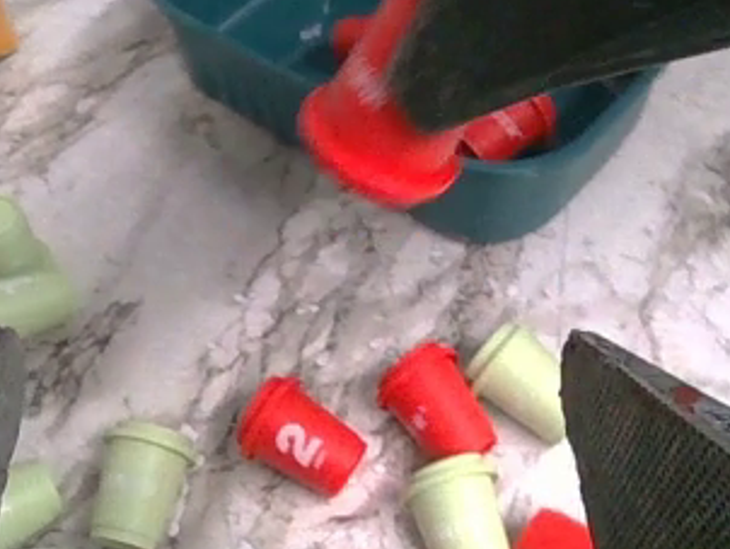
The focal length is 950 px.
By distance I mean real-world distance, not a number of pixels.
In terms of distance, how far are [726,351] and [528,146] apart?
127 mm

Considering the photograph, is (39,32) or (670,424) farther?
(39,32)

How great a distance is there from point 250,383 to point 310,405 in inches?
1.76

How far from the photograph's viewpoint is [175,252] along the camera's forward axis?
0.43 m

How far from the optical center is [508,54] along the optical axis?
6.75 inches

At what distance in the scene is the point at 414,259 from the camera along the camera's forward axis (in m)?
0.43

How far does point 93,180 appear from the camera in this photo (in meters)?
0.46

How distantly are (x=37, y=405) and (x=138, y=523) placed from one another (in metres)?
0.09

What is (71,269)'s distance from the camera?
0.43 meters

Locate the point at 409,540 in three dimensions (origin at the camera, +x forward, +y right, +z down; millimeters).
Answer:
(352, 16, 97)

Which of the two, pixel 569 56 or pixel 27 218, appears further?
pixel 27 218

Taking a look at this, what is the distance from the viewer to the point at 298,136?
17.78 inches

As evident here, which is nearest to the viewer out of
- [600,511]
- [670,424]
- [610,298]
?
[670,424]

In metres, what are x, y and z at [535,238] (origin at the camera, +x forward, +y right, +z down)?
(0.436, 0.077, -0.017)

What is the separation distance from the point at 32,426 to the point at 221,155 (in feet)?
0.54

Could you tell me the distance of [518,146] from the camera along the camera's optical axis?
44.4 centimetres

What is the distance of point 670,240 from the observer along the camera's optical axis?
1.424ft

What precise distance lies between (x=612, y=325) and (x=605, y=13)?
25.8cm

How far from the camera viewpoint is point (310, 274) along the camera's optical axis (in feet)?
1.40

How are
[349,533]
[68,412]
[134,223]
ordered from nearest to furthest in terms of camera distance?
[349,533], [68,412], [134,223]

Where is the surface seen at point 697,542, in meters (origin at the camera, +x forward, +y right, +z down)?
(0.102, 0.034, 0.028)

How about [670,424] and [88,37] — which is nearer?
[670,424]

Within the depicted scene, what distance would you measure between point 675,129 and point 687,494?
401 millimetres
